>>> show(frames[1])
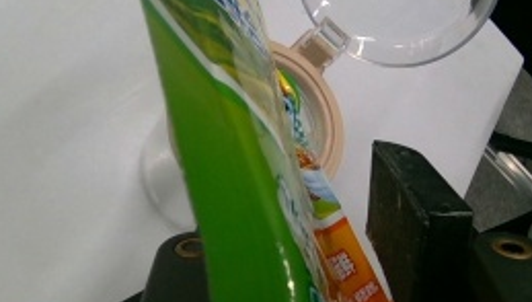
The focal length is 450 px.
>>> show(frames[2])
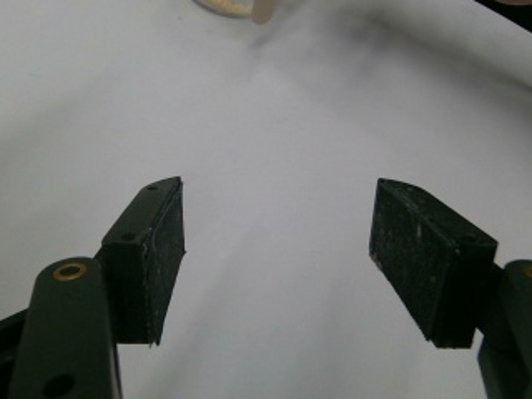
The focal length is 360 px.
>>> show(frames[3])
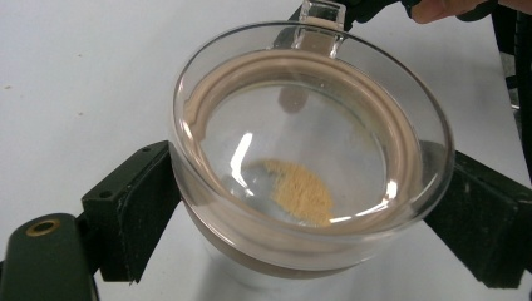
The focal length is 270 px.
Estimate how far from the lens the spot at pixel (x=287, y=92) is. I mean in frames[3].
About 3.8in.
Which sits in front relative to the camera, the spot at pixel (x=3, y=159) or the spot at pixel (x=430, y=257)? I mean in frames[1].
The spot at pixel (x=430, y=257).
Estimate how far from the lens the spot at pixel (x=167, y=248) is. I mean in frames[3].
About 5.9in.
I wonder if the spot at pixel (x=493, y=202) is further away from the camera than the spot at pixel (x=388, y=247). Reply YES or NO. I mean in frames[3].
NO.
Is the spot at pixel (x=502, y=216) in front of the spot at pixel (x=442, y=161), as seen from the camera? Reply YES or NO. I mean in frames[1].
NO.
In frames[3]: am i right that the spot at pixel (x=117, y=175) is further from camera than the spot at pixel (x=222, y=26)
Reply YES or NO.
NO.
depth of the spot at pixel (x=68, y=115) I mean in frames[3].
About 7.3in.
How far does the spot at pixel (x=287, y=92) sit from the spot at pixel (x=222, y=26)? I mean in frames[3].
About 7.2in.
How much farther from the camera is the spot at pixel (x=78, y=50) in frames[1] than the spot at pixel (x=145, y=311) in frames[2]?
7.6in.
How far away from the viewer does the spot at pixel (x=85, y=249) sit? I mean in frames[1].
About 9.3in.
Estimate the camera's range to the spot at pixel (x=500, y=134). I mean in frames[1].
About 53.0in.
